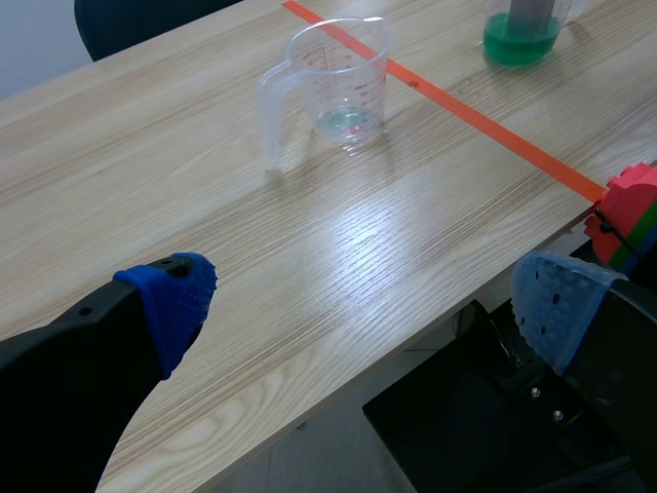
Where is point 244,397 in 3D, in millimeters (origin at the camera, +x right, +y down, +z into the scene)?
(-58, 96, 269)

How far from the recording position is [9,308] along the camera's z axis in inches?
13.27

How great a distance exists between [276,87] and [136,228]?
0.181m

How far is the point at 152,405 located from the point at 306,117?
31.3 centimetres

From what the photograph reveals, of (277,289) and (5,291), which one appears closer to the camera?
(277,289)

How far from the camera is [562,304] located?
0.093 m

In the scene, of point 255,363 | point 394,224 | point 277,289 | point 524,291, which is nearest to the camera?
point 524,291

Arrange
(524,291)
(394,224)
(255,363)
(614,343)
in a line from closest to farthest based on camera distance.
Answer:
(614,343) < (524,291) < (255,363) < (394,224)

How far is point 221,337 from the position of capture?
0.974 ft

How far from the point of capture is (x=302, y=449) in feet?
3.019

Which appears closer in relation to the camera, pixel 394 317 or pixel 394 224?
pixel 394 317

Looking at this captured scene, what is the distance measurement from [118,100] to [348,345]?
1.465 ft

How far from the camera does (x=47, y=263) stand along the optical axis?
36.1cm

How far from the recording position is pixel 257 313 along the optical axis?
304 millimetres

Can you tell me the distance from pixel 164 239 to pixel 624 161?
1.339ft

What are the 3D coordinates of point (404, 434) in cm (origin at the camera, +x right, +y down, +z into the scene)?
(8.5, 20.9, 46.5)

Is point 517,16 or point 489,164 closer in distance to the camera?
point 489,164

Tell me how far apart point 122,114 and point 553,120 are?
48.2 centimetres

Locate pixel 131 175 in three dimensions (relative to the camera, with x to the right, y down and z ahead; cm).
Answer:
(-20.8, -8.3, 41.8)

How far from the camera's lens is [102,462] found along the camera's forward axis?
0.246ft

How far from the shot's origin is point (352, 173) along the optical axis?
37.8cm

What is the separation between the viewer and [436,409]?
470 millimetres

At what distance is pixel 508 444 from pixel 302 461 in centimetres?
60.0
